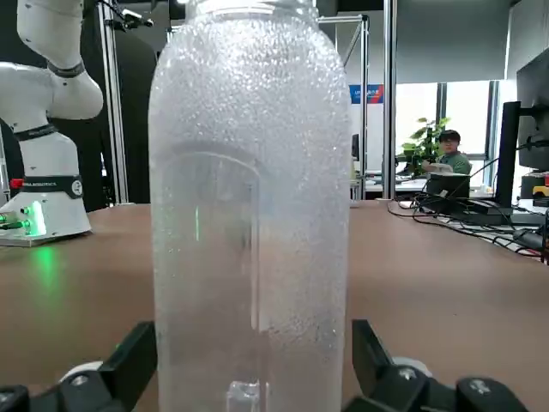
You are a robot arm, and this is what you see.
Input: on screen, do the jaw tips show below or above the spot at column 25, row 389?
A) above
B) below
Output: A
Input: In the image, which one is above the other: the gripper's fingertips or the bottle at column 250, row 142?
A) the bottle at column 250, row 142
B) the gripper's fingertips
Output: A
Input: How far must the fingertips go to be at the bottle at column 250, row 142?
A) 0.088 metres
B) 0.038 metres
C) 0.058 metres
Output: A
